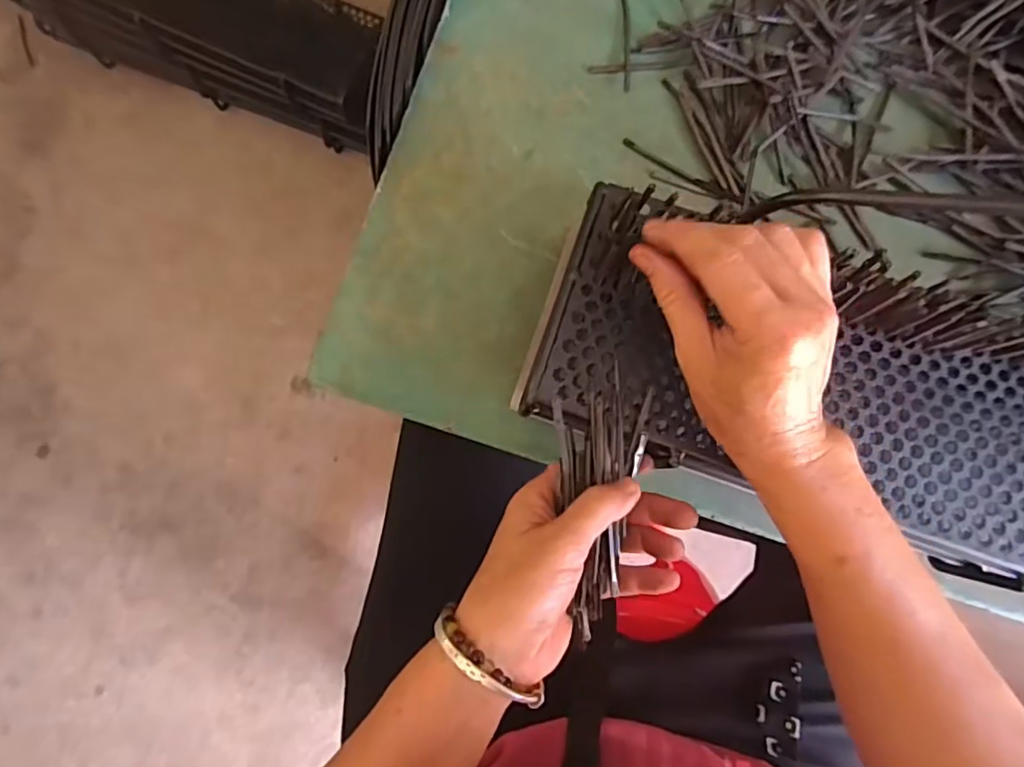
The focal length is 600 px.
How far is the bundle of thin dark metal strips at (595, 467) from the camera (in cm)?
32.1
